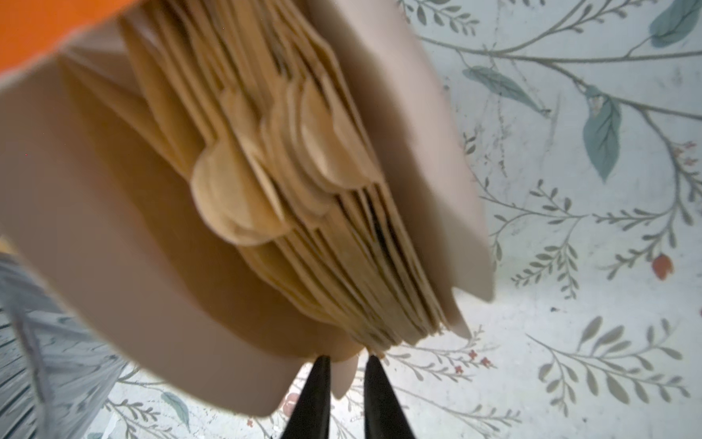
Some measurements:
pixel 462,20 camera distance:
13.0 cm
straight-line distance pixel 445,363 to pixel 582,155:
11.4 cm
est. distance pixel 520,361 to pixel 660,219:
8.6 cm
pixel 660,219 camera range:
12.0 cm
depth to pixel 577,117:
12.4 cm
